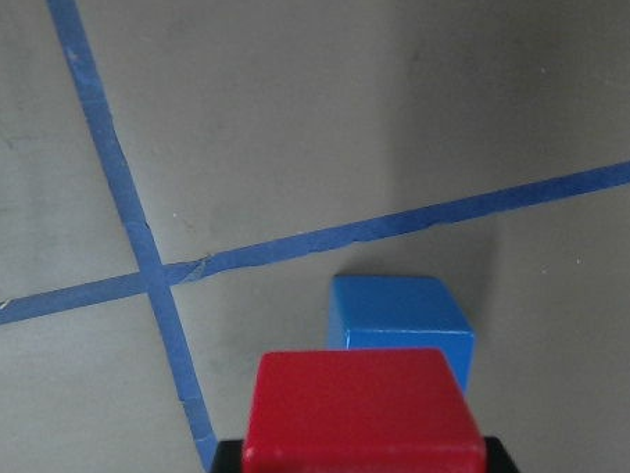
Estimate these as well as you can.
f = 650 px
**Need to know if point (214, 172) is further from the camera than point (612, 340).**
No.

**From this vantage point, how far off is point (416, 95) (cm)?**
25.5

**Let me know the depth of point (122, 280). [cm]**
27.3

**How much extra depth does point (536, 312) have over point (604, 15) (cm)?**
4.3

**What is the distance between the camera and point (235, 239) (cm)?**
27.0

